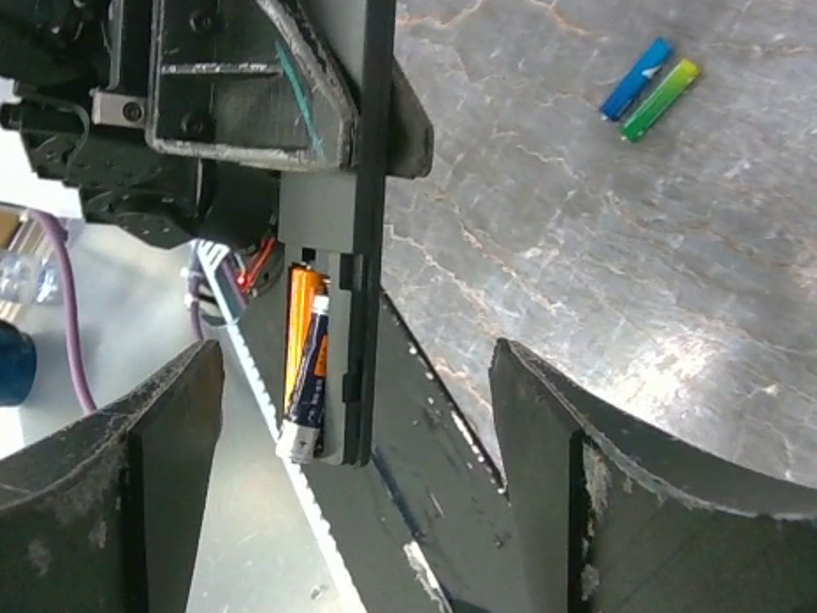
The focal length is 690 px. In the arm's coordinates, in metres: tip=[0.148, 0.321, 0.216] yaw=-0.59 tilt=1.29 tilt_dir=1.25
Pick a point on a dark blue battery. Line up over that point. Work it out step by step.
Dark blue battery: pixel (626, 92)
Where the gripper would land: (678, 411)
Offset right in the picture ~ 0.002 m
Offset up in the picture ~ 0.149 m
Picture right, in the arm's axes = (cos(yaw), sin(yaw)) = (cos(-0.59), sin(-0.59)) = (0.831, -0.556)
Picture up, in the arm's axes = (-sin(yaw), cos(yaw)) = (0.556, 0.831)
Move = offset right * picture right + offset up * picture up = 0.002 * (0.831, -0.556) + 0.149 * (0.556, 0.831) = (0.085, 0.123) m
Target = tip + move = (0.148, 0.321) + (0.085, 0.123) = (0.233, 0.444) m
Length of the move = sqrt(0.085**2 + 0.123**2) = 0.150 m
Already lined up (within 0.02 m)? 0.150 >= 0.02, so no
